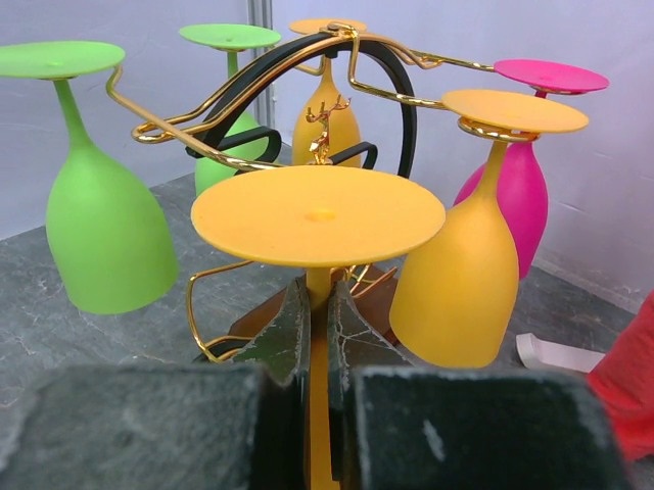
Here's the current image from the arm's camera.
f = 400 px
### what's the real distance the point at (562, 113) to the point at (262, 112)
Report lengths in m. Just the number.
0.703

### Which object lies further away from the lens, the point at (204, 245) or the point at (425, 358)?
point at (204, 245)

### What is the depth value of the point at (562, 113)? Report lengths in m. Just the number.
0.208

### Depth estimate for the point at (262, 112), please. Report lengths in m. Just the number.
0.827

